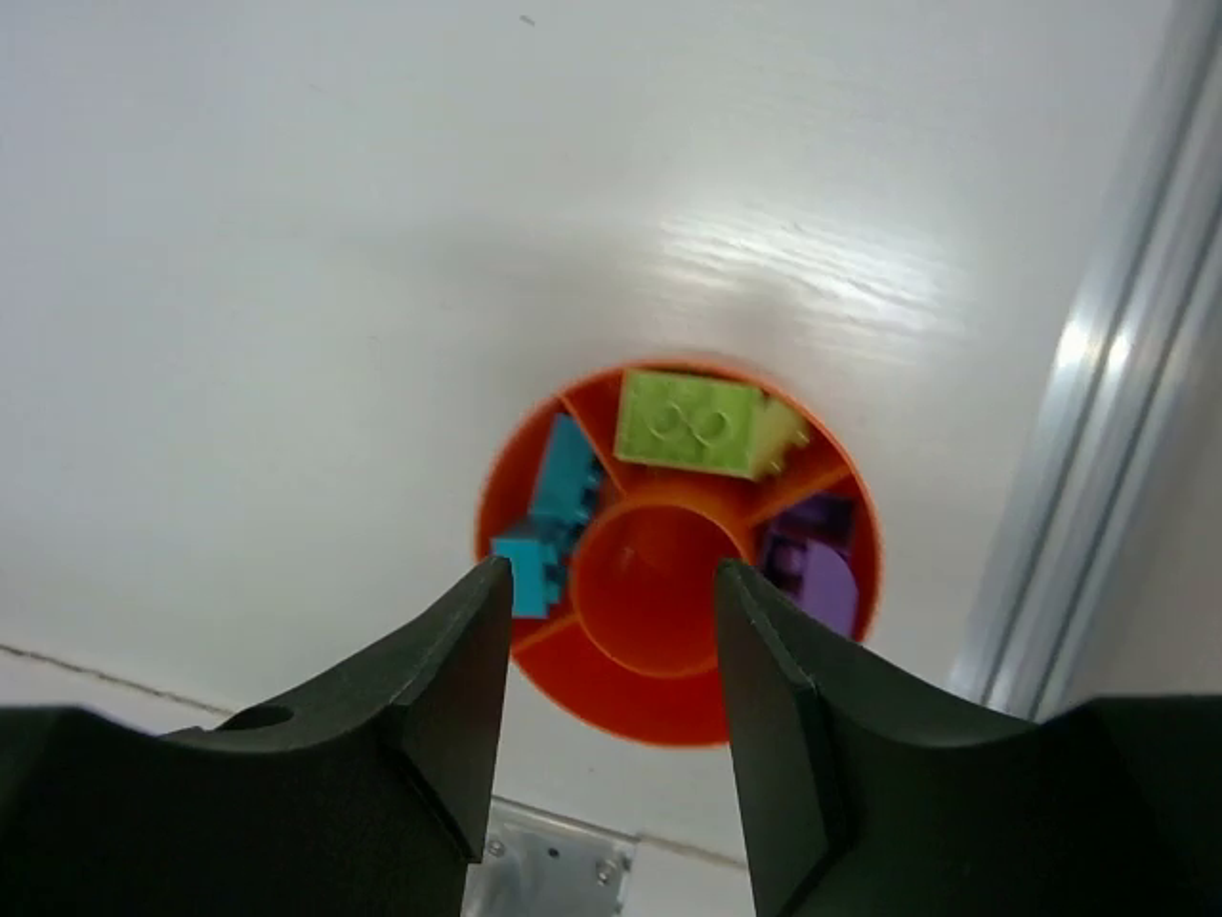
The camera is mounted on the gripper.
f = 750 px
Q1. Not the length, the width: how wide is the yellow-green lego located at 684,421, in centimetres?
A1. 3.1

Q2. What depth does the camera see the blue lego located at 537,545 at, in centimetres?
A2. 28.3

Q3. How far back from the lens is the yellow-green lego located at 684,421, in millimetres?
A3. 262

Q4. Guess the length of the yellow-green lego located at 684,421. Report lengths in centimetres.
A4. 7.1

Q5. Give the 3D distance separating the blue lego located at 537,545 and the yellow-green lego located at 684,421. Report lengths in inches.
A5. 2.9

